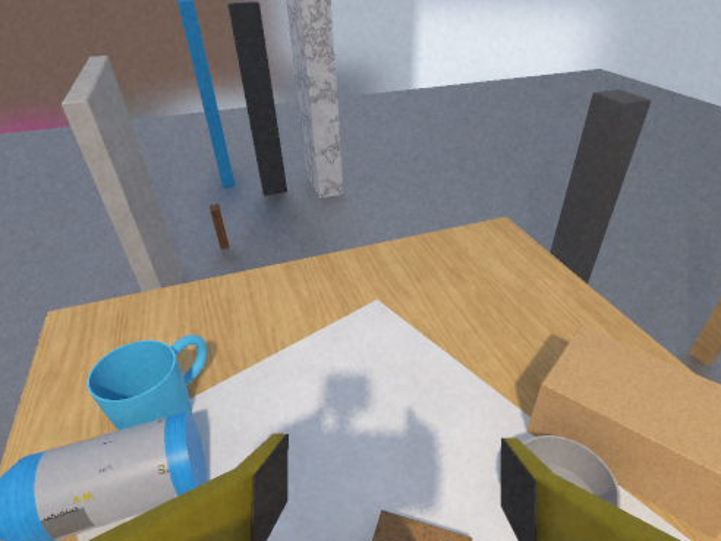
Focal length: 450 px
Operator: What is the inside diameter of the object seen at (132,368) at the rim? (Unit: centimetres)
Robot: 6.7
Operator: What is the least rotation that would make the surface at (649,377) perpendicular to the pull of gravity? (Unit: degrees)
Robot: 0
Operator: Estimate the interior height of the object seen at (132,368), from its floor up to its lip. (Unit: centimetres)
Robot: 6.7
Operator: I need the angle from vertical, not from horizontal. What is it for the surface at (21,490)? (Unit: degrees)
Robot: 69
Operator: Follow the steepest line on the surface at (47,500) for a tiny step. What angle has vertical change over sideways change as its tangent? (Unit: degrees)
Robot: 42
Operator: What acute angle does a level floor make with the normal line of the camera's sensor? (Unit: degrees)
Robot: 36
